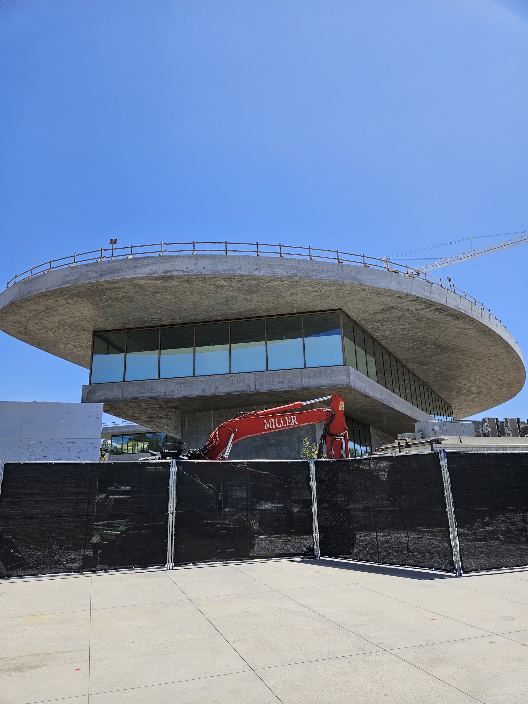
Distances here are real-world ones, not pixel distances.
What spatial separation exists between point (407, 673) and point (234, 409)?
79.2 ft

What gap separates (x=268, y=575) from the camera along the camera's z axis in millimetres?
9812

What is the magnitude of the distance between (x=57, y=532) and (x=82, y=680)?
224 inches

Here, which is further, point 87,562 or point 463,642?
point 87,562

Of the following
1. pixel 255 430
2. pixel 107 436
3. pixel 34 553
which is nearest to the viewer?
pixel 34 553

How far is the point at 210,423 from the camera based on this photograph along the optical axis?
29.2 metres

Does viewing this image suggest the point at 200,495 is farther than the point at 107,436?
No

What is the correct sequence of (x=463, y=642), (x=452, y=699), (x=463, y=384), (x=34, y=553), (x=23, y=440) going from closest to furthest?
(x=452, y=699) < (x=463, y=642) < (x=34, y=553) < (x=23, y=440) < (x=463, y=384)

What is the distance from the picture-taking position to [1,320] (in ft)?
83.0

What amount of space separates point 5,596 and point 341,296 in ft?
60.8

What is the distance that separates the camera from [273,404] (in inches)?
1081

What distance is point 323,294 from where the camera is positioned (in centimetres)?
2356

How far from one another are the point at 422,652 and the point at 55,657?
12.6 feet

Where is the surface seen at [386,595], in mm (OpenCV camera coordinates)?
(1917, 3803, 7910)

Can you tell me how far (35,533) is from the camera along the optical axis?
971cm

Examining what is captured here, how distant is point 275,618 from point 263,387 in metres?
18.4

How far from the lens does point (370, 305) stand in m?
24.7

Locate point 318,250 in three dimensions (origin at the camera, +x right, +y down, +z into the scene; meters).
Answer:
(2.52, -4.75, 23.58)

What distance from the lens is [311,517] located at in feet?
38.4

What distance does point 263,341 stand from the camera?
2594cm

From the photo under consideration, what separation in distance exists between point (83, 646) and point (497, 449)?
17.5 m

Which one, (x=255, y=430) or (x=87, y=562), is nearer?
(x=87, y=562)

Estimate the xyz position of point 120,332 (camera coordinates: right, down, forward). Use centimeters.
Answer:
(-787, -105, 2767)
